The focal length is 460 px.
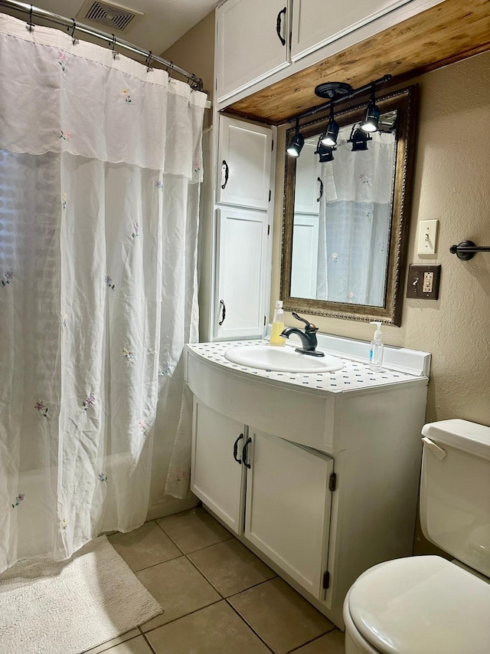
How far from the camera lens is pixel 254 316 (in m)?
2.36

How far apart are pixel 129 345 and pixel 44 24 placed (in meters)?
1.67

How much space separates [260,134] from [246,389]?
1299 millimetres

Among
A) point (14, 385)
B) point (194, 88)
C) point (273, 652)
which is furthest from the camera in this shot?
point (194, 88)

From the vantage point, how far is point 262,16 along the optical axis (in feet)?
5.93

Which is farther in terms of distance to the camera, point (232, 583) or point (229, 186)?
point (229, 186)

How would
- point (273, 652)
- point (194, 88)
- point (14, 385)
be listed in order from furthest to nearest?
point (194, 88) > point (14, 385) > point (273, 652)

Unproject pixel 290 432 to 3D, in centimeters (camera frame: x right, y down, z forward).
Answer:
(15, 35, 155)

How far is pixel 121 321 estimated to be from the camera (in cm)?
199

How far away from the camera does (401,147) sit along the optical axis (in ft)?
5.59

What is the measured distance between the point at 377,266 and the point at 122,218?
106cm

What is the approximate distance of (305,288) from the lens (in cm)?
217

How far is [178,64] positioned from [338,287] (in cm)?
150

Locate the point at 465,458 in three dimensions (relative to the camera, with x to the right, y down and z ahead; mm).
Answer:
(643, 383, 1353)

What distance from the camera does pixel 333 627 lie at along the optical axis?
161 centimetres

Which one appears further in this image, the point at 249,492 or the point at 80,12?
the point at 80,12

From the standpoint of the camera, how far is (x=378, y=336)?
5.75 ft

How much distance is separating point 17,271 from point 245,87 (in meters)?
1.18

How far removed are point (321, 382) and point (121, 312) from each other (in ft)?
3.05

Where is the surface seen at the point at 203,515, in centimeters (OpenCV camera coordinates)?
(-21, 93, 230)

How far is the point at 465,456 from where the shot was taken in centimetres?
136

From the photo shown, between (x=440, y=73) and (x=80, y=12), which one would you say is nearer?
(x=440, y=73)

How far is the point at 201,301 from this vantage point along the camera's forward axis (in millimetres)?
2326
